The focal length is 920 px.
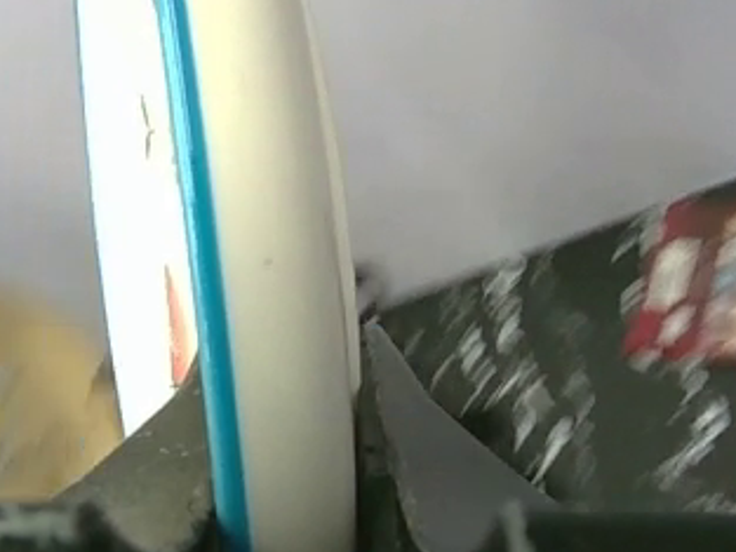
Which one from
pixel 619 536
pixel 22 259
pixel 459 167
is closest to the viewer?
pixel 619 536

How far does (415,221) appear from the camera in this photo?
78.1 centimetres

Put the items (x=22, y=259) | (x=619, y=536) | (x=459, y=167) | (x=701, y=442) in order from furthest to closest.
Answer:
(x=22, y=259)
(x=459, y=167)
(x=701, y=442)
(x=619, y=536)

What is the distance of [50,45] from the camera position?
634 millimetres

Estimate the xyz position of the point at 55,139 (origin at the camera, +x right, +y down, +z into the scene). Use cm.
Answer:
(-24.3, -10.6, 69.9)

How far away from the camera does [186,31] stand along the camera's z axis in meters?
0.073

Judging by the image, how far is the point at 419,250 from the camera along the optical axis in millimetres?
807

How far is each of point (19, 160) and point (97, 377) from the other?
229 mm

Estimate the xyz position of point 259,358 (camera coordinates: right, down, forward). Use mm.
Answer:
(-9, 6, 73)

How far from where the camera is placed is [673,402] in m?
0.662

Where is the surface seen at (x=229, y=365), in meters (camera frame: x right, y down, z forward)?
(-0.011, 0.007, 0.073)

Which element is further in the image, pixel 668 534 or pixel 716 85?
pixel 716 85

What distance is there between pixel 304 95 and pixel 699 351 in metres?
0.644

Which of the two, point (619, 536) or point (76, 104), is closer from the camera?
point (619, 536)

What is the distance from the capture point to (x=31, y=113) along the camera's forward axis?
0.678m

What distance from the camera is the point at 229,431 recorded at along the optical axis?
0.239 feet

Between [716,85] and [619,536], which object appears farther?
[716,85]

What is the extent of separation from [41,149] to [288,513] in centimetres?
68.8

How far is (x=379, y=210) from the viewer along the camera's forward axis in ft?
2.519

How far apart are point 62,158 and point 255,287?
688 mm

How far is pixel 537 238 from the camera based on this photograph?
802 millimetres

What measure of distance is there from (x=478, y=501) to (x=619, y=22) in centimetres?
61.7

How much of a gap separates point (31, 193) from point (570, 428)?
0.462 meters
